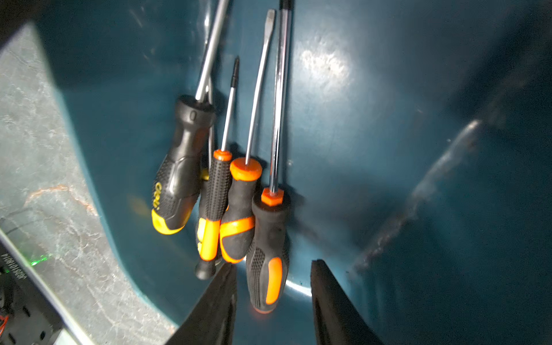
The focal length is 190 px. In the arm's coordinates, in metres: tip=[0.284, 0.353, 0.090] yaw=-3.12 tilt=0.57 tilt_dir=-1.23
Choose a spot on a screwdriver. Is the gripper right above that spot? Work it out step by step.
Screwdriver: at (267, 264)
Going straight down, the gripper lands at: (292, 246)
Gap right in the image ≈ -0.014 m
Gap up in the image ≈ -0.005 m
Image right, in the arm's axes = (cos(yaw), sin(yaw)) = (cos(-3.12), sin(-3.12)) = (-1.000, -0.022)
Image up, in the arm's axes = (-sin(yaw), cos(yaw)) = (0.022, -1.000)
Move = gap right × image right + gap up × image up = -0.014 × (-1.000, -0.022) + (-0.005) × (0.022, -1.000) = (0.014, 0.005) m
Target = tip + move = (0.284, 0.353) + (0.014, 0.005) = (0.298, 0.358) m
Distance to move = √(0.014² + 0.005²) = 0.015 m
Lined up (within 0.02 m)? 0.015 < 0.02, so yes
